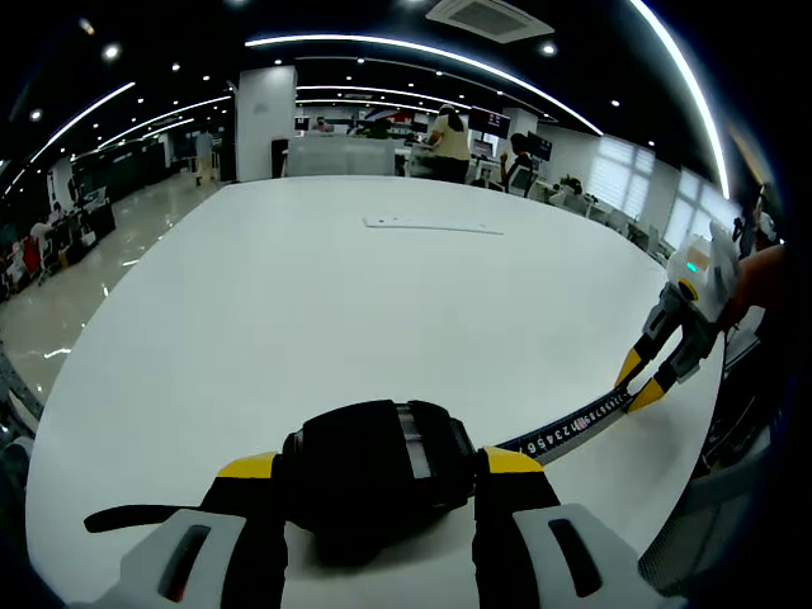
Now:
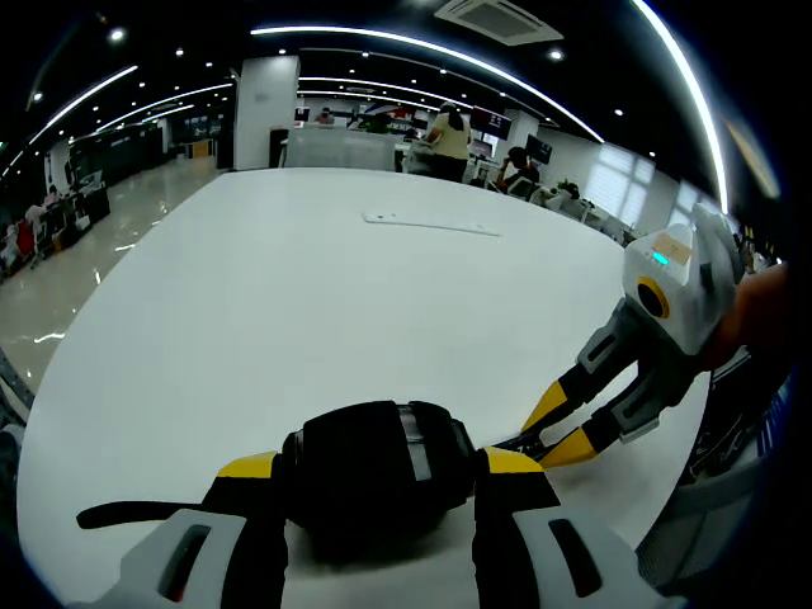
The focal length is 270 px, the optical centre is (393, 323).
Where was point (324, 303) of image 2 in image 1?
[328, 308]
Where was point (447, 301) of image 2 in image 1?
[451, 300]
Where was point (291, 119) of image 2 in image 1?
[291, 129]
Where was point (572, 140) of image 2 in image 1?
[572, 134]
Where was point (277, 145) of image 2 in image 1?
[279, 155]
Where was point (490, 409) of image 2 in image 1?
[496, 406]
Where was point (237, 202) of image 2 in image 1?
[241, 212]
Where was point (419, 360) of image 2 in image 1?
[423, 360]
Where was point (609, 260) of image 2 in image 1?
[615, 254]
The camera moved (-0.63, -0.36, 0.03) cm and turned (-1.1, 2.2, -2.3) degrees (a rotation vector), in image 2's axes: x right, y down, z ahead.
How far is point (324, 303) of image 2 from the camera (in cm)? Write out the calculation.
Same point in image 1: (328, 308)
Lens distortion: small
Corrected for the turn = (328, 308) rotated by (1.1, -2.2, 2.3) degrees = (318, 300)
Parallax in x = 318 - 324 = -6 px, too small to triangulate
Depth ≈ 26.6 cm
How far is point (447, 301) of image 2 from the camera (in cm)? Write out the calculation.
Same point in image 1: (451, 300)
Lens distortion: small
Corrected for the turn = (451, 300) rotated by (1.1, -2.2, 2.3) degrees = (441, 297)
Parallax in x = 441 - 447 = -6 px, too small to triangulate
Depth ≈ 30.5 cm
